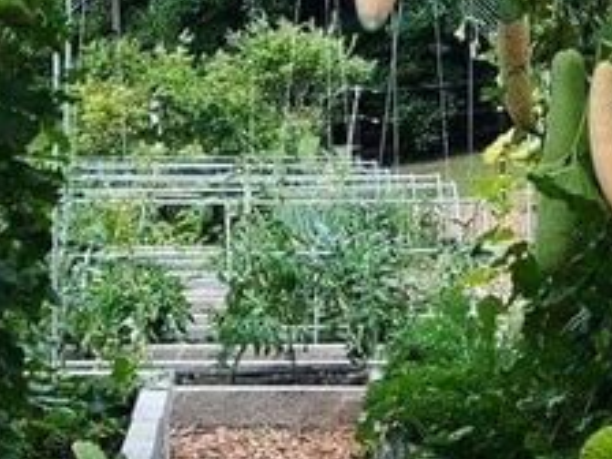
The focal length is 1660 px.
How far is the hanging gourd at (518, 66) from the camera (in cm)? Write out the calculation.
Edge pixels: (512, 18), (520, 130)
Real size ≈ 28.0 cm
Size in pixels = sqrt((520 - 512)^2 + (130 - 18)^2) = 112 px
Distance = focal length * real size / size in pixels = 1660 * 28.0 / 112 = 415.0 cm
